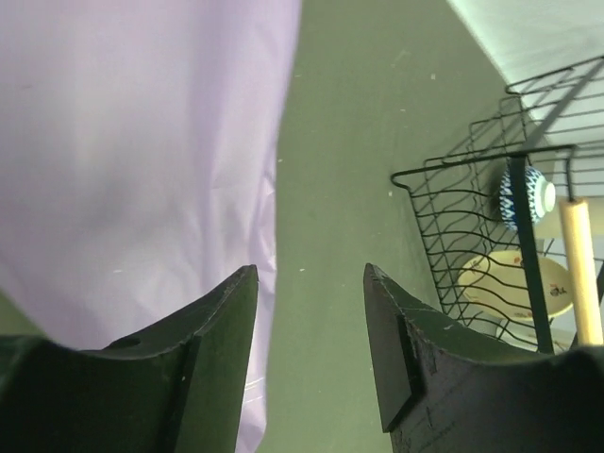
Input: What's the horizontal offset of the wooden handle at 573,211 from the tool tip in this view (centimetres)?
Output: 20.9 cm right
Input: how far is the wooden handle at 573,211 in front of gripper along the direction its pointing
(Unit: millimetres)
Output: 116 mm
